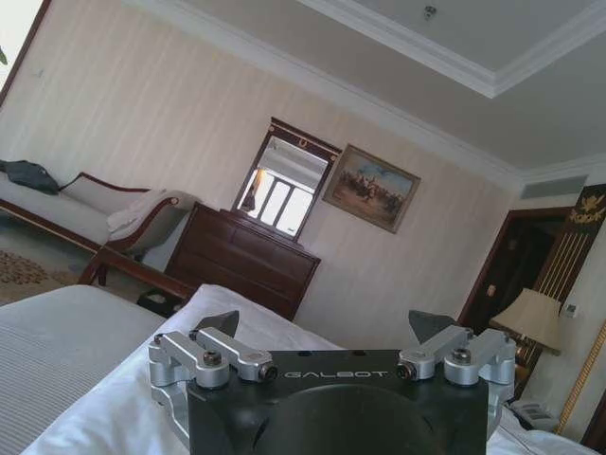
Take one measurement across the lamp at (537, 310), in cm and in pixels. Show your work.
True size: about 30.4 cm
Endpoints: (524, 337), (545, 295)
Size in the image = sqrt((545 - 524)^2 + (337 - 295)^2) = 47 px
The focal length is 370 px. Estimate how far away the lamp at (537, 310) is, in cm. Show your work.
Distance from the camera = focal length * true size / size in the image = 370 * 30.4 / 47 = 239.3 cm
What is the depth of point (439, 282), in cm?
365.0
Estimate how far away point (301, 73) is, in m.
3.53
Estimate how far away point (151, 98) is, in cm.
347.2
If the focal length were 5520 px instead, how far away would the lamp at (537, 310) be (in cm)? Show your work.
Distance from the camera = focal length * true size / size in the image = 5520 * 30.4 / 47 = 3570.4 cm
